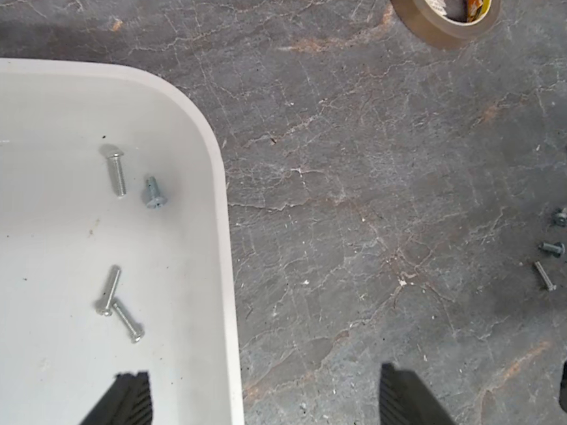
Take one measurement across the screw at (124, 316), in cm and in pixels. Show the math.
Actual size ≈ 2.5 cm
Edges: (113, 298), (140, 340)
Size in the image = √((140 − 113)² + (340 − 298)²) = 50 px
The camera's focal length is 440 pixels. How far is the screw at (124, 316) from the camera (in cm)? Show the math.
Distance = focal length × actual size / size in the image = 440 × 2.5 / 50 = 22.0 cm
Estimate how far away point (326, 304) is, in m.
0.271
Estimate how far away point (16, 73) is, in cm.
17.7
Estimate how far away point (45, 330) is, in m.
0.216
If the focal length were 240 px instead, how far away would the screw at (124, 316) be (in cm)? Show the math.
Distance = focal length × actual size / size in the image = 240 × 2.5 / 50 = 12.0 cm
